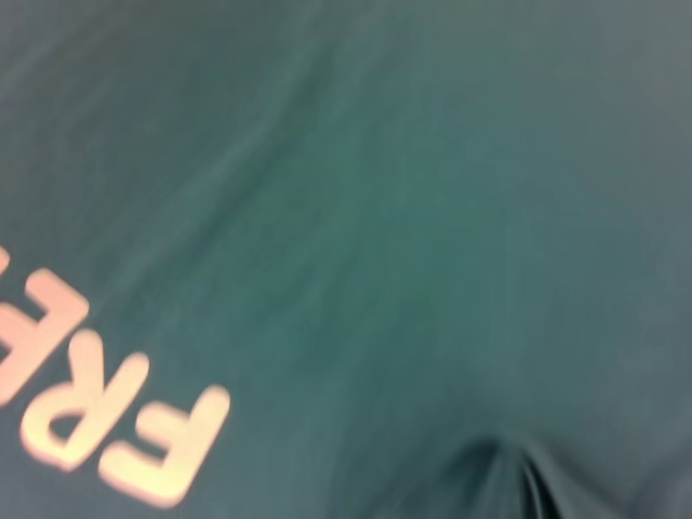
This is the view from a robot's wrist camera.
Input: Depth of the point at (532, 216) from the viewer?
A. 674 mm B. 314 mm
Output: B
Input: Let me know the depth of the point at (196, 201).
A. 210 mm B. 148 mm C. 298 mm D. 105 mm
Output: C
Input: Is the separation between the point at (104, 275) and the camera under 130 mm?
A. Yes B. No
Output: B
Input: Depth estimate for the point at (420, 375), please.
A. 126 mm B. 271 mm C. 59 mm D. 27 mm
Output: B
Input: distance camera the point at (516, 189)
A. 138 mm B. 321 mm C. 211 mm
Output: B
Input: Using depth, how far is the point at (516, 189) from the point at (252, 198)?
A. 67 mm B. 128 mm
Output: B
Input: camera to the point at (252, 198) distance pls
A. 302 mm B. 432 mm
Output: A
